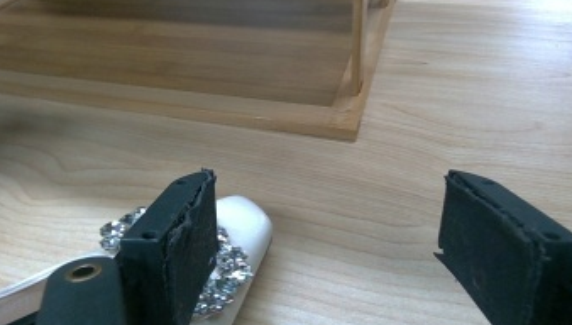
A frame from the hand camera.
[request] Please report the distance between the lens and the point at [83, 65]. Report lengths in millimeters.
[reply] 328
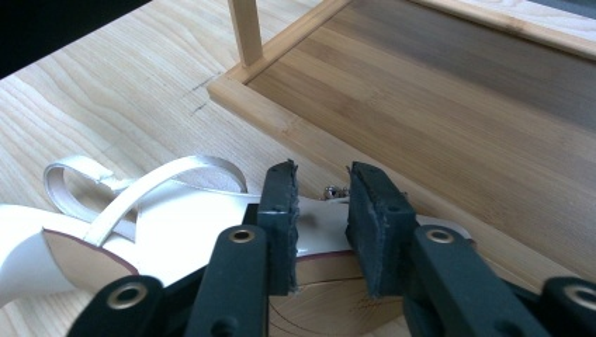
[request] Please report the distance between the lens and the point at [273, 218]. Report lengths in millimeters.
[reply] 77
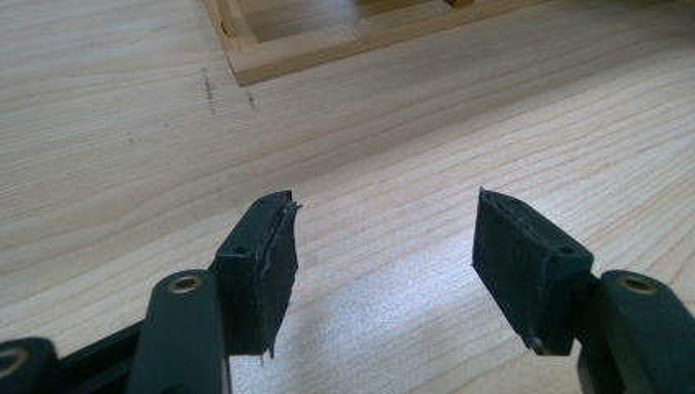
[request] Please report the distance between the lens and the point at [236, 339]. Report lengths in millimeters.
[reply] 72
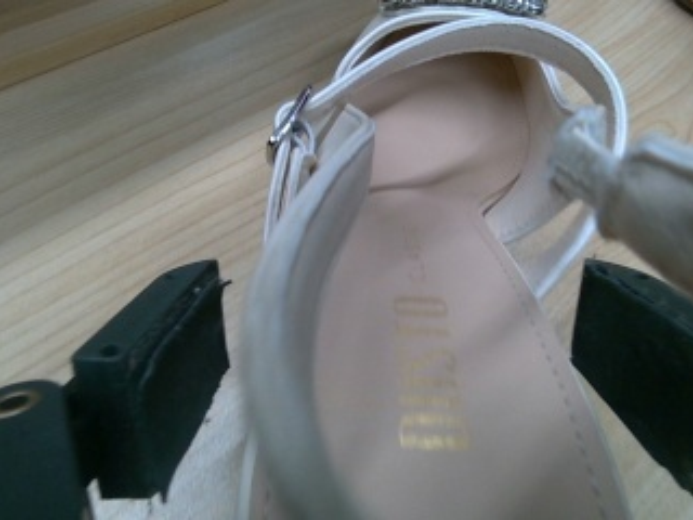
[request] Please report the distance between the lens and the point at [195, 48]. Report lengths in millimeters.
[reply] 208
